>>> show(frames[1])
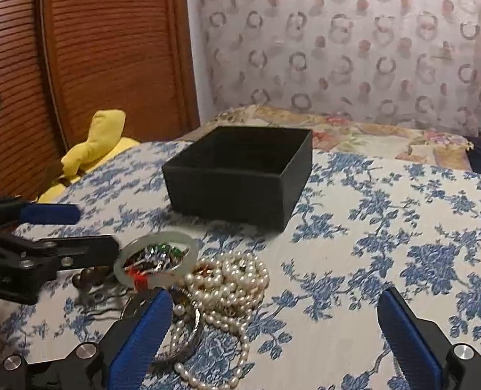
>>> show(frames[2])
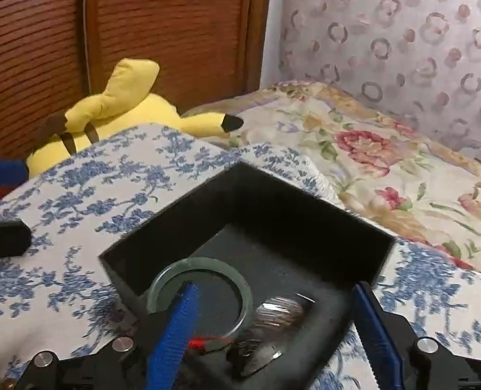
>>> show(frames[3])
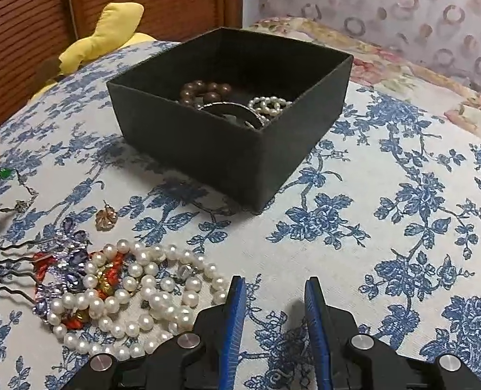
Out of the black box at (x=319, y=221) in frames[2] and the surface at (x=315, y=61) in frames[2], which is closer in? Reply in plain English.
Should be the black box at (x=319, y=221) in frames[2].
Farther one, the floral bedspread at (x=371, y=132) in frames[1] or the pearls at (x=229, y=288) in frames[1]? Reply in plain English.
I'd go with the floral bedspread.
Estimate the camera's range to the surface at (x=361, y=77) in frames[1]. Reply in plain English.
Roughly 186.4 centimetres.
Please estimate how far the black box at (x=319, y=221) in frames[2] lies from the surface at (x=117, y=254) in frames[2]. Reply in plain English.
~13.2 centimetres
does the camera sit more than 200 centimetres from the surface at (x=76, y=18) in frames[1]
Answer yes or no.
no
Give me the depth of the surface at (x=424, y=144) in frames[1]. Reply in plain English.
About 109.8 centimetres.
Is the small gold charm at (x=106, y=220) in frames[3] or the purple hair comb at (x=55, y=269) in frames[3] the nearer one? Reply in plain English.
The purple hair comb is nearer.
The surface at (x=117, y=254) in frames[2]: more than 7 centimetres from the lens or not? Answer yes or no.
yes
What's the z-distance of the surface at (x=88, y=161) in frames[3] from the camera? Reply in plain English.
Roughly 21.0 centimetres.
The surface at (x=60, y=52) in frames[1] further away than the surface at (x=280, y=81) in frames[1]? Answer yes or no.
no
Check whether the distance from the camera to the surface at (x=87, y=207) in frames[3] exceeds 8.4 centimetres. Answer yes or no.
yes
